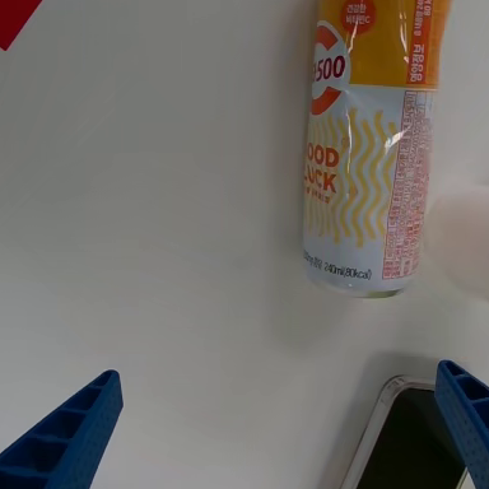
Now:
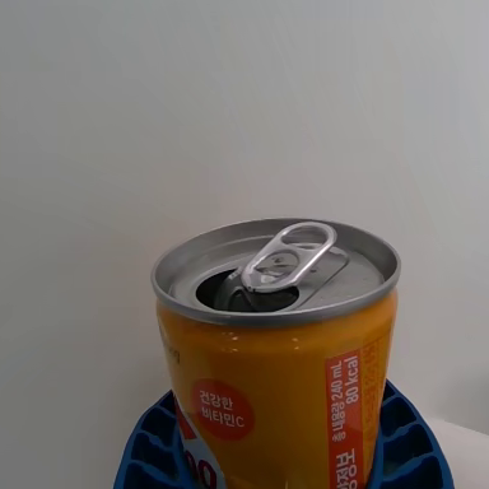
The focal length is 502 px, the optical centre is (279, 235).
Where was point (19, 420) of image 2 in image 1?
[243, 41]
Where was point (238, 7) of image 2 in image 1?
out of view
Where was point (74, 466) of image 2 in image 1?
[262, 91]
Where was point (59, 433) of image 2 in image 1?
[261, 63]
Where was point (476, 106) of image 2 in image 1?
out of view
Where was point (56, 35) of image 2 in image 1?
out of view
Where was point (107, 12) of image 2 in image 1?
out of view
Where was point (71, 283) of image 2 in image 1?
out of view
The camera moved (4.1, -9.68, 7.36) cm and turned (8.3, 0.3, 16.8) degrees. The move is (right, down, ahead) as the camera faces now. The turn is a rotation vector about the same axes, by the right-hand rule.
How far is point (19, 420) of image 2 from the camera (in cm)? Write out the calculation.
In image 1: (243, 41)
Lens distortion: small
With the camera's turn undone = (243, 41) rotated by (-8.3, -0.3, -16.8) degrees = (200, 138)
Shift in y = 138 - 420 = -282 px
Pixels from centre = 138 - 235 = -97 px
Depth = (focal length * move down - pixels from centre * move ahead) / shift = (502 * (-9.68) - (-97) * 7.36) / (-282) = (-4859.36 - (-713.92)) / (-282) = -4145.44 / (-282) = 14.7 cm
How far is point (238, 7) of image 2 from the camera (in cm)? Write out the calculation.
In image 1: out of view, so can't triangulate
Depth: about 17.0 cm
